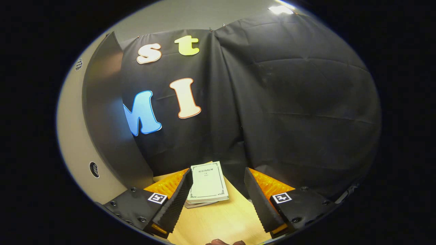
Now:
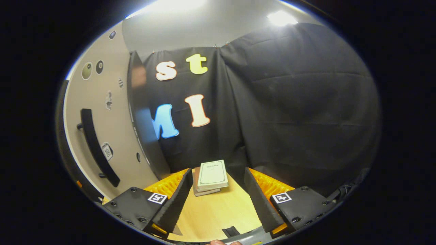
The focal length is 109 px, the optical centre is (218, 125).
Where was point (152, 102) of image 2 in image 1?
[129, 89]
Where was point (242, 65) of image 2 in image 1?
[242, 45]
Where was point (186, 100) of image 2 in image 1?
[171, 85]
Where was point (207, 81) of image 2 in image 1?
[198, 63]
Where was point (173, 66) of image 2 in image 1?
[158, 48]
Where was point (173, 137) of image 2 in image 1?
[155, 132]
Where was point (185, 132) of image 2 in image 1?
[170, 125]
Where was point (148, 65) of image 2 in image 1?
[129, 50]
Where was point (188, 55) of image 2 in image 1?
[177, 37]
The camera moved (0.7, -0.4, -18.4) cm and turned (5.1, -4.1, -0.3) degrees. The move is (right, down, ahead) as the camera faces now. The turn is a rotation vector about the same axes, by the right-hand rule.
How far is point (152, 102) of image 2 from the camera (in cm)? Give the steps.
In image 1: (129, 89)
Lens distortion: too large to triangulate
Depth by eye ≈ 70.7 cm
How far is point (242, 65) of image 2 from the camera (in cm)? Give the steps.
In image 1: (242, 45)
Lens distortion: too large to triangulate
Depth by eye ≈ 77.9 cm
